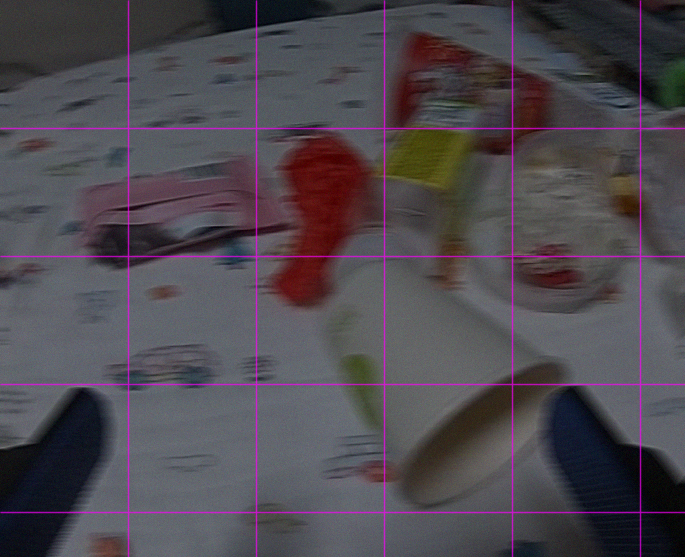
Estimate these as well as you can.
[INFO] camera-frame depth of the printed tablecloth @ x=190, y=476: 21.0cm.
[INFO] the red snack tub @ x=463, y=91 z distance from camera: 34.2cm.
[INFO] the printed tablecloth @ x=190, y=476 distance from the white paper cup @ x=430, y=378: 11.1cm.
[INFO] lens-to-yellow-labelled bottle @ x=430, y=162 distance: 27.8cm.
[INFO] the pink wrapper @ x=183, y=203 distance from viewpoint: 31.0cm.
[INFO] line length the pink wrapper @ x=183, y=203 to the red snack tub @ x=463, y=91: 19.7cm.
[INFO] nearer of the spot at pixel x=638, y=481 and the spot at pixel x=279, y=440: The spot at pixel x=638, y=481.
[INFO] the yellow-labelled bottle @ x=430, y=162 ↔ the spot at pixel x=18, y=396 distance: 24.8cm.
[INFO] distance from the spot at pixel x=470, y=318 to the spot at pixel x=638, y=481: 12.0cm.
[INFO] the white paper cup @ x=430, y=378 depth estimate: 17.0cm.
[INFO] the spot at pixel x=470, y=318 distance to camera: 19.4cm.
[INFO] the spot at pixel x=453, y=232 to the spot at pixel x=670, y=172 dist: 13.6cm.
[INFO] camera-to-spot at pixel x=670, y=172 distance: 26.7cm.
